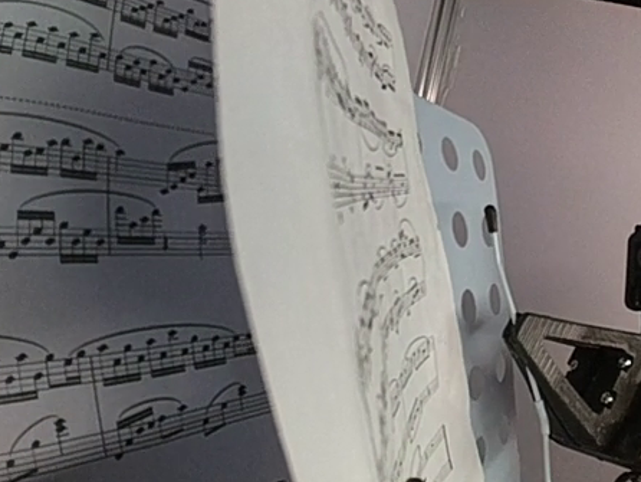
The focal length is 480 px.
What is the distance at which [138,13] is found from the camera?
117 millimetres

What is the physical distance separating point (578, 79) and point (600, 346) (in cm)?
56.5

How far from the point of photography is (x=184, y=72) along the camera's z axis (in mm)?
128

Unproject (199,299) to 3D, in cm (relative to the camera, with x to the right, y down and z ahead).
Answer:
(-3.2, 1.5, 12.4)

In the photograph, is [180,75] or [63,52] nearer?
[63,52]

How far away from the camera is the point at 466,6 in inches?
29.39

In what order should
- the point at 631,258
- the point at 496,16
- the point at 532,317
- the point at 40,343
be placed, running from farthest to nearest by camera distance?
the point at 496,16
the point at 631,258
the point at 532,317
the point at 40,343

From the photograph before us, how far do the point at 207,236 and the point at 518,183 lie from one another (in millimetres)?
684

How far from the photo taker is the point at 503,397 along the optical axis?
26.9 cm

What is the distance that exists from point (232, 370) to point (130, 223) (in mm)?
48

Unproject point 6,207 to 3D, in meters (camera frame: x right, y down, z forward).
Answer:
(-0.067, -0.007, 0.089)

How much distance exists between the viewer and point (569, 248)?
664 millimetres

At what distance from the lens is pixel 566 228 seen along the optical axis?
0.663m

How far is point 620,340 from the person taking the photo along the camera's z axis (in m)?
0.207

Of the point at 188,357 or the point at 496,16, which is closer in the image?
the point at 188,357

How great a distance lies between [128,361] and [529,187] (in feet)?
2.329

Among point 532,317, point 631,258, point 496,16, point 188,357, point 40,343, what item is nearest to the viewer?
point 40,343

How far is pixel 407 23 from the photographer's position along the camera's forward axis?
0.718 meters

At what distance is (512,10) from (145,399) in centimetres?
79.5

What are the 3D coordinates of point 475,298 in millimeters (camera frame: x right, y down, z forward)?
(84, 31, 253)

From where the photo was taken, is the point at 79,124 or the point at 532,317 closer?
the point at 79,124

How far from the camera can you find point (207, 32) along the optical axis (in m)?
0.136
